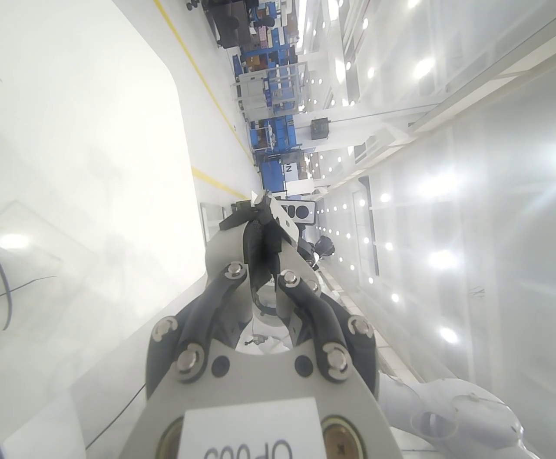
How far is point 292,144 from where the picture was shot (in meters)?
5.50

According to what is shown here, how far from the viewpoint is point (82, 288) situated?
24.8 cm

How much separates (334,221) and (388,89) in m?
3.86

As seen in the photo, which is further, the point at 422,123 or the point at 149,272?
the point at 422,123

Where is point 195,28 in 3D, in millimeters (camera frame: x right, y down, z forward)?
(-932, -2596, 2515)

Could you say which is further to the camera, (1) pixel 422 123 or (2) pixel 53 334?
(1) pixel 422 123

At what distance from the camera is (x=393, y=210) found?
529.6cm

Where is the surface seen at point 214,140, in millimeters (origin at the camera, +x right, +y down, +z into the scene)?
(-745, -1238, 2739)

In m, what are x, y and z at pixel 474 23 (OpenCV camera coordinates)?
(3.568, -3.526, 3.328)

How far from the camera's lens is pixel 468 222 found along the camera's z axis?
375.4 centimetres

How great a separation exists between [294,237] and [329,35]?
6.91m

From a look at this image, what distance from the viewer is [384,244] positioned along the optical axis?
18.382 ft

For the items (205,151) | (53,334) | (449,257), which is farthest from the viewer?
(449,257)

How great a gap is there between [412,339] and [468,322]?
1404mm

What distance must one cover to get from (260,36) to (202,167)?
3777mm

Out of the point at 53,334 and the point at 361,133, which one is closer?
the point at 53,334

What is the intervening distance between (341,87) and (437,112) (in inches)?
96.74

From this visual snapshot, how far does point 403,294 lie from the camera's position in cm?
502.8

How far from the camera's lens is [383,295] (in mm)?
5612

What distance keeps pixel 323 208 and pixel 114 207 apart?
7.04 m

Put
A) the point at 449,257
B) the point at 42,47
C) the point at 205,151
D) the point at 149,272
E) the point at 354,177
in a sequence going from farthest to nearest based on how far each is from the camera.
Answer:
the point at 354,177
the point at 449,257
the point at 205,151
the point at 149,272
the point at 42,47

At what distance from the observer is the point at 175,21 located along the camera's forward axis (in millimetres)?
2016

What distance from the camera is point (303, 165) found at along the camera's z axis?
6.36 meters
